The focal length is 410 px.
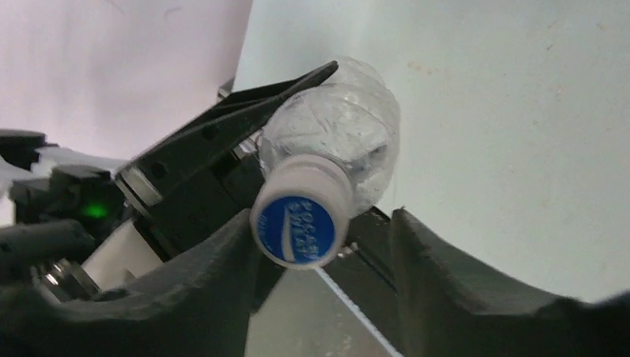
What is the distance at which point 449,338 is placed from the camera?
7.7 cm

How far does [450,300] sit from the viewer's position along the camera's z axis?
0.249 ft

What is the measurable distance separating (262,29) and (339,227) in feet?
2.047

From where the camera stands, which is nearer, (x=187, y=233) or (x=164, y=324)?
(x=164, y=324)

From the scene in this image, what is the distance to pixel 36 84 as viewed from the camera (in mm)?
634

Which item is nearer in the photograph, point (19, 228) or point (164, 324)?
point (164, 324)

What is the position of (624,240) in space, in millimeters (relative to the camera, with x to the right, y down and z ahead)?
(226, 45, 291)

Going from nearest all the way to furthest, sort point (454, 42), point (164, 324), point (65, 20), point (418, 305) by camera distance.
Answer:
point (164, 324)
point (418, 305)
point (454, 42)
point (65, 20)

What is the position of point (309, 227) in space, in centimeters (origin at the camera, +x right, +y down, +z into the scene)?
(-0.1, 1.4, 12.2)

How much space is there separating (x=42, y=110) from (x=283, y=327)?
1.683 feet

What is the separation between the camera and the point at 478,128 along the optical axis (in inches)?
14.98

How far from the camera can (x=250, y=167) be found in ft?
0.843

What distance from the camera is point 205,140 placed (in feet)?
0.676

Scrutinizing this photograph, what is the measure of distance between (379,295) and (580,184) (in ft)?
0.814

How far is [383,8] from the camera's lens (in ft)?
1.540

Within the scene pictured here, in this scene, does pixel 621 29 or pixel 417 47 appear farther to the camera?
pixel 417 47

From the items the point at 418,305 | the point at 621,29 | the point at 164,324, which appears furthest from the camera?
the point at 621,29

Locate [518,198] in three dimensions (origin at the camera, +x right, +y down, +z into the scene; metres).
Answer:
(0.177, 0.017, 0.352)

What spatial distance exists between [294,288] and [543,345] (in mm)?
583

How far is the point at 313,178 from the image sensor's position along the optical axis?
0.125 metres

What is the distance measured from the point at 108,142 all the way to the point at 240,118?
625 mm

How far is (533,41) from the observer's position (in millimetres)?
338

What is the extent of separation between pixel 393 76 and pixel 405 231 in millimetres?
373
